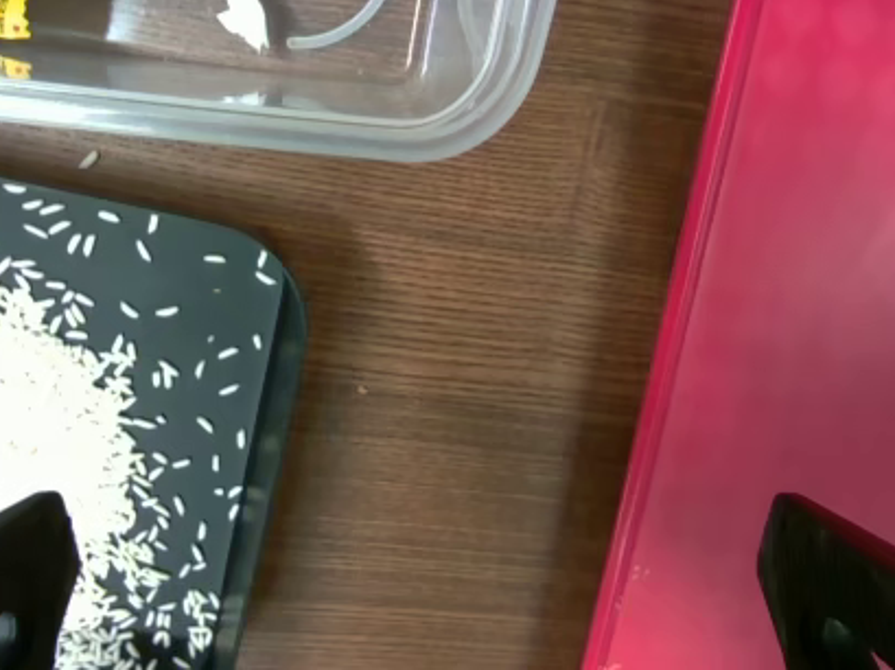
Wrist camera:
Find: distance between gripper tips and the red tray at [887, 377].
around 21.6 centimetres

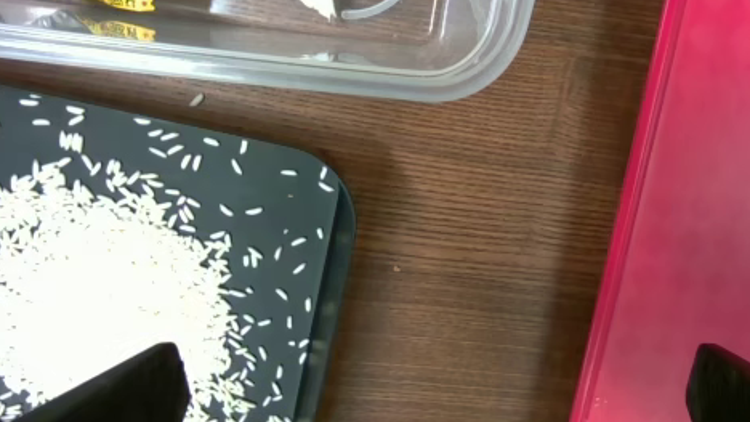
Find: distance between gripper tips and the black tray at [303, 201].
around 13.4 centimetres

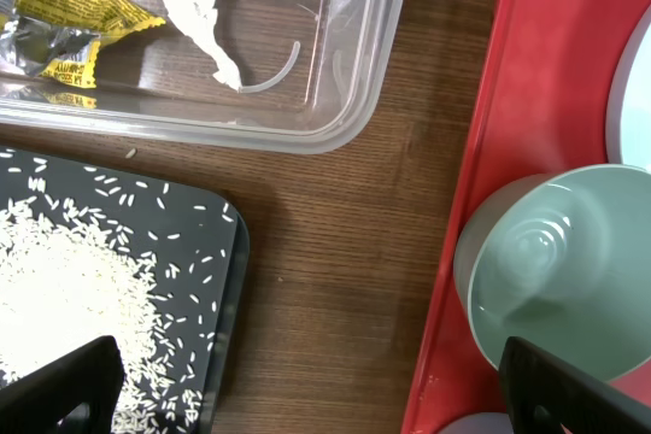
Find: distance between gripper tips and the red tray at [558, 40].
around 21.5 centimetres

